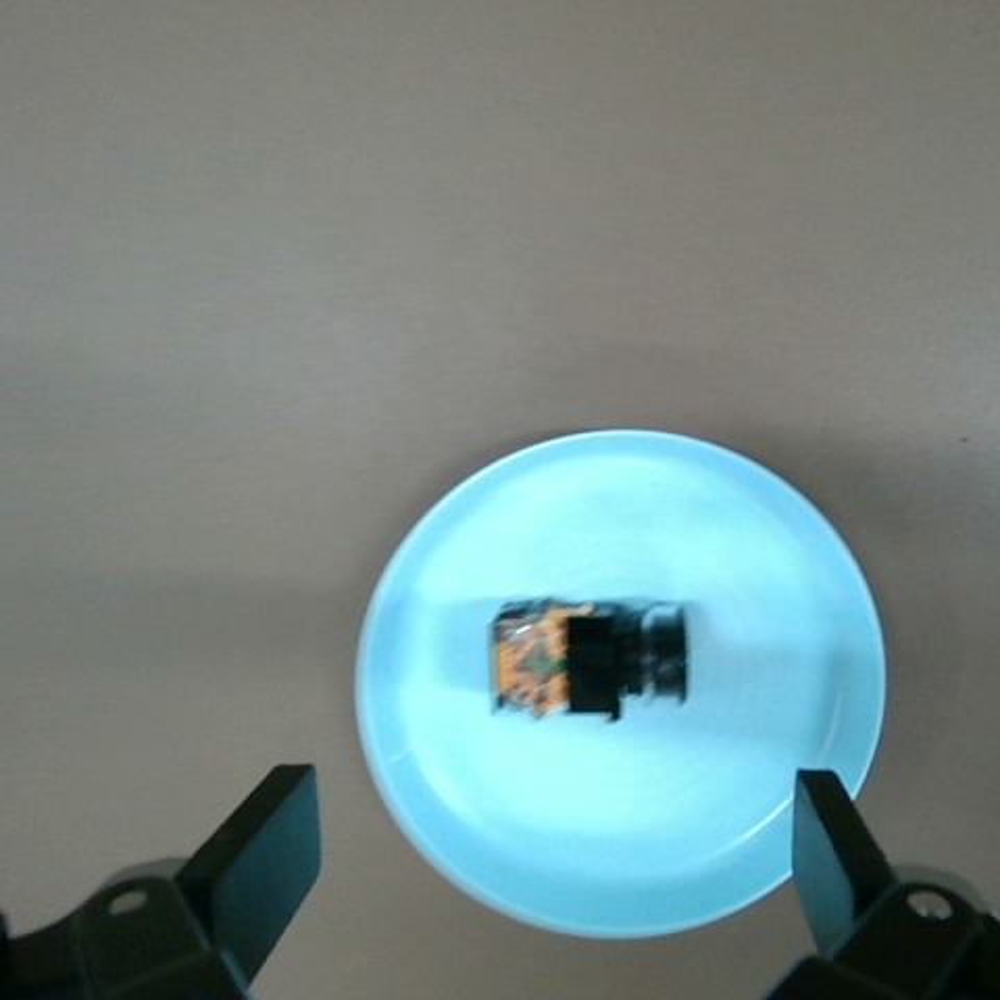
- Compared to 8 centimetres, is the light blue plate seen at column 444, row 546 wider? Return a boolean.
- True
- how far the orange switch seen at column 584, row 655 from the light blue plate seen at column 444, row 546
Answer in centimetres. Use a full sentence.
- A straight line from the orange switch seen at column 584, row 655 to the light blue plate seen at column 444, row 546 would be 6.4 centimetres long.
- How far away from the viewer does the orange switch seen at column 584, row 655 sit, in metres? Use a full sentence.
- The orange switch seen at column 584, row 655 is at a depth of 0.273 metres.
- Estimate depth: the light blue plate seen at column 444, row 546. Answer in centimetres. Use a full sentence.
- The camera sees the light blue plate seen at column 444, row 546 at a depth of 28.8 centimetres.
